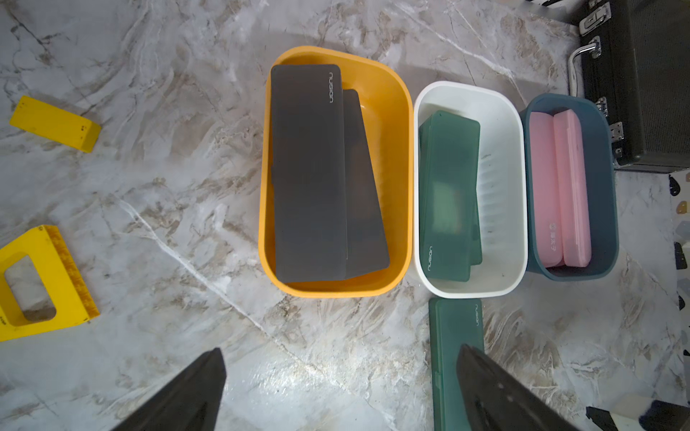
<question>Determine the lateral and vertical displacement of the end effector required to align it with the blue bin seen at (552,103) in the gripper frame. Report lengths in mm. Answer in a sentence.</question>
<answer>The sideways and vertical offset from the gripper's axis to the blue bin seen at (552,103) is 299 mm right and 76 mm up.</answer>
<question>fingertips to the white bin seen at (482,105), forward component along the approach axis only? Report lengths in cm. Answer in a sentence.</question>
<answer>Measured along the approach axis, the fingertips are short of the white bin seen at (482,105) by 29.0 cm.</answer>
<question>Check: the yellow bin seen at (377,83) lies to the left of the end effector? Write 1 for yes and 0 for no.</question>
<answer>0</answer>
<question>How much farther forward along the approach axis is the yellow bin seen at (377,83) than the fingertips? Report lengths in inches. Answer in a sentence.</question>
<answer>The approach depth from the fingertips to the yellow bin seen at (377,83) is about 10.5 in.</answer>
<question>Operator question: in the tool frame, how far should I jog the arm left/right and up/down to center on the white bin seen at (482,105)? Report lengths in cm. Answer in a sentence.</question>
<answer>The alignment correction needed for the white bin seen at (482,105) in the gripper's own frame is 18.8 cm right and 7.5 cm up.</answer>
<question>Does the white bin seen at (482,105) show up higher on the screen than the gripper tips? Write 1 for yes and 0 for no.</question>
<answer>1.</answer>
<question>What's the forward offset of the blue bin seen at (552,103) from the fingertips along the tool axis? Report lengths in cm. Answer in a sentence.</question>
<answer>The forward offset of the blue bin seen at (552,103) from the gripper's fingertips along the tool axis is 31.5 cm.</answer>
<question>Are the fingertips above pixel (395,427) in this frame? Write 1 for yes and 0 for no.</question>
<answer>1.</answer>
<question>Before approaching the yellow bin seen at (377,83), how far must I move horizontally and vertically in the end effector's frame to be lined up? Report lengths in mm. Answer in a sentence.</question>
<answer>The in-plane displacement from the gripper axis to the yellow bin seen at (377,83) amounts to 44 mm right and 99 mm up.</answer>
